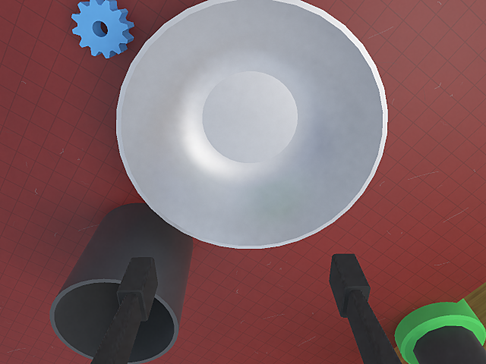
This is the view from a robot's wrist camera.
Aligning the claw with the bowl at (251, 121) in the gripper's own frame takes 0.3 in right and 0.6 in up.
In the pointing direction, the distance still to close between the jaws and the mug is 3.2 in.
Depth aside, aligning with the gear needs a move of 3.8 in left and 3.1 in up.
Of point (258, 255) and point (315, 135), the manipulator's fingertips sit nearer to point (315, 135).
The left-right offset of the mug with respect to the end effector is 3.6 in left.
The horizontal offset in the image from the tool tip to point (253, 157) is 0.4 in right.
